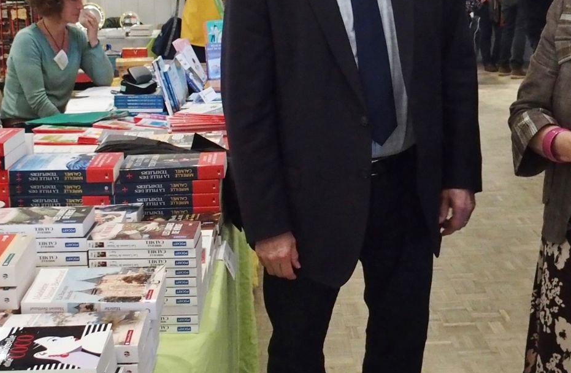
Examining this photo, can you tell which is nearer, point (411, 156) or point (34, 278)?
point (34, 278)

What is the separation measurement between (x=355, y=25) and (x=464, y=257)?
8.65 feet

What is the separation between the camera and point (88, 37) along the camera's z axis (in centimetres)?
453

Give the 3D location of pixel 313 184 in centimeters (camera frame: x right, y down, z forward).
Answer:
(6, -1, 191)

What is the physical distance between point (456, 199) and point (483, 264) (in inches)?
89.8

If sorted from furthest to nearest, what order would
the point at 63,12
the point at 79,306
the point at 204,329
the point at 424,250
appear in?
the point at 63,12, the point at 424,250, the point at 204,329, the point at 79,306

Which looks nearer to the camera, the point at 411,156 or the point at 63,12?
the point at 411,156

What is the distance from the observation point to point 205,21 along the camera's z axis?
6.09 metres

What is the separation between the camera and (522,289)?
12.8 feet

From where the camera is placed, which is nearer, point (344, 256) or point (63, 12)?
point (344, 256)

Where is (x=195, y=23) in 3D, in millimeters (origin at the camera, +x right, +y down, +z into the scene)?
(-614, -1121, 6042)

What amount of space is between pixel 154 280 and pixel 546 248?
34.6 inches

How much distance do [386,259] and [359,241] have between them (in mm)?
184

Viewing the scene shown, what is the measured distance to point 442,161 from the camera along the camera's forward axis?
204 centimetres

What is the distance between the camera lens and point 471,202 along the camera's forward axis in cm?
208

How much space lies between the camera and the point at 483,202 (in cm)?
530

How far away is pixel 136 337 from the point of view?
1.34 m

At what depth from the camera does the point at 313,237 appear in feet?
6.39

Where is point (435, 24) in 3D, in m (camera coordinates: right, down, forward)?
(0.33, -0.36, 1.94)

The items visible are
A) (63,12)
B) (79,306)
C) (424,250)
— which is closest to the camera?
(79,306)

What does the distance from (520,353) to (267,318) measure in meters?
1.03

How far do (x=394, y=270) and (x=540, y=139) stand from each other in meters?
0.49

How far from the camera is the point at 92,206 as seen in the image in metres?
1.92
